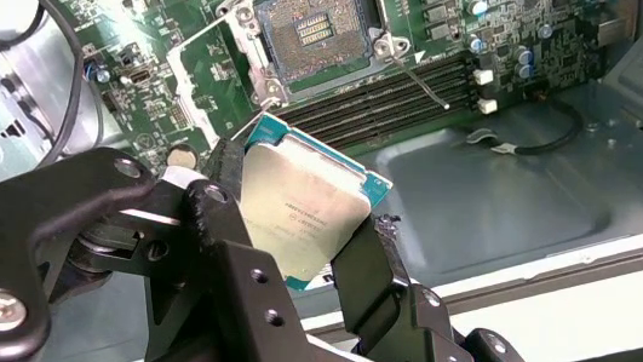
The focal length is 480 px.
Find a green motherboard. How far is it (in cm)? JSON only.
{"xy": [349, 36], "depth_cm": 28.5}
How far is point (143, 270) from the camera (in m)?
0.111
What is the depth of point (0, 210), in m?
0.076
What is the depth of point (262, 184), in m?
0.144
